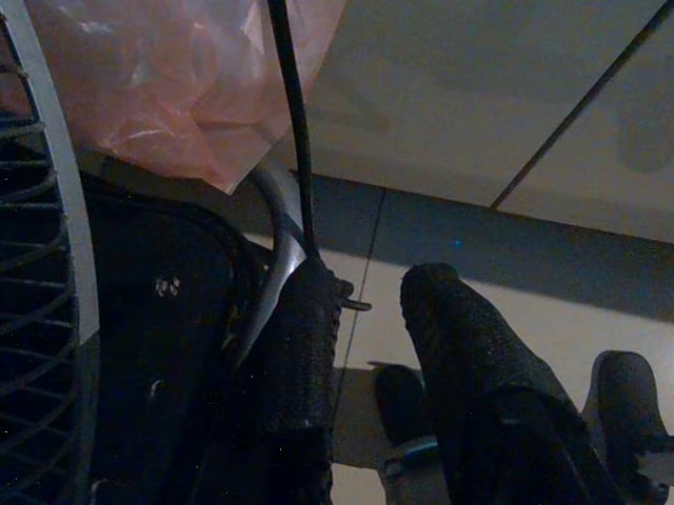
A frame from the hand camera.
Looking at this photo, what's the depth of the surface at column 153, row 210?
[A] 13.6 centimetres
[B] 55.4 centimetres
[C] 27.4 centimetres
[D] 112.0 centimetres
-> C
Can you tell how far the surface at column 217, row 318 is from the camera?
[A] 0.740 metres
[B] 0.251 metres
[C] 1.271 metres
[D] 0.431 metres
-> B
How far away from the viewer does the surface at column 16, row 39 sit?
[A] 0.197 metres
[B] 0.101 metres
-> B
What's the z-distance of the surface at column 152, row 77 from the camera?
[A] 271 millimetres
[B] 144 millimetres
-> B
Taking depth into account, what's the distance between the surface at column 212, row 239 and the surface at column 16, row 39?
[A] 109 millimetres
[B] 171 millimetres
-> B
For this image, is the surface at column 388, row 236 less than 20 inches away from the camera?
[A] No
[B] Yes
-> A
